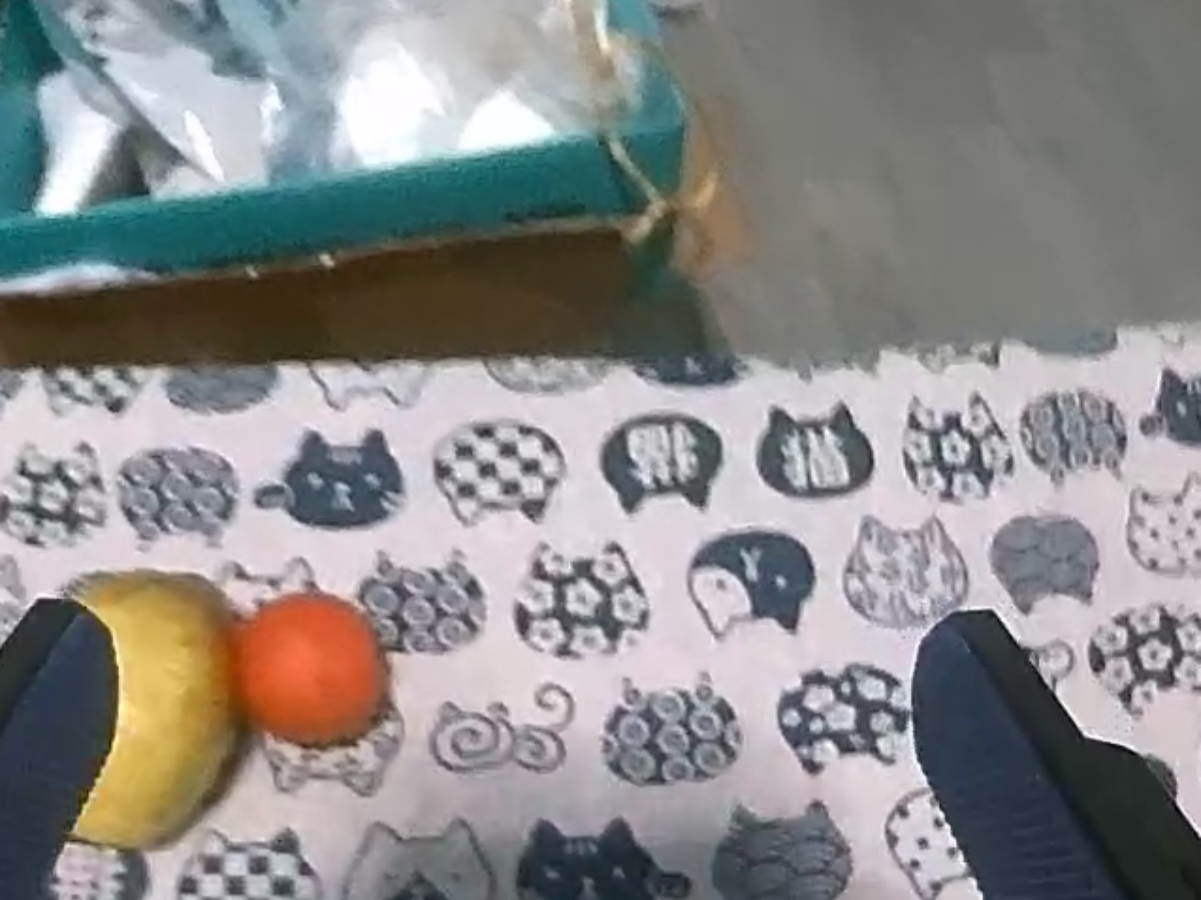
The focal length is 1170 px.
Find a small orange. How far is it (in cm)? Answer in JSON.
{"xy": [304, 650], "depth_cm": 30.8}
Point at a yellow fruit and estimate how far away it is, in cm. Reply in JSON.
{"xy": [168, 626], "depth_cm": 29.3}
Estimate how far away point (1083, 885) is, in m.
0.073
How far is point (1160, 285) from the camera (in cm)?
95.0
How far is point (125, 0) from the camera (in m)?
0.551
